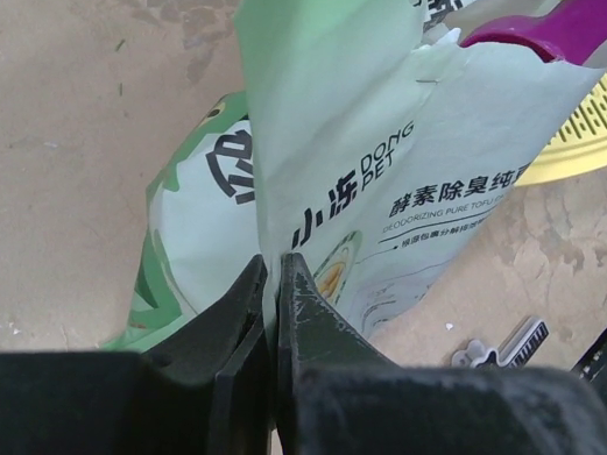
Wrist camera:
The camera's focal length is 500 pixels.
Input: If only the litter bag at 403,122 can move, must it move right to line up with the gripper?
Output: No.
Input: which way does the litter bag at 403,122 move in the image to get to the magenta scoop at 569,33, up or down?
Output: up
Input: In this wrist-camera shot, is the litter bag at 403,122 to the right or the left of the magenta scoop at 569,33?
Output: left
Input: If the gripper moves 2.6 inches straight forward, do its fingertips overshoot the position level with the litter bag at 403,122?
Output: Yes.
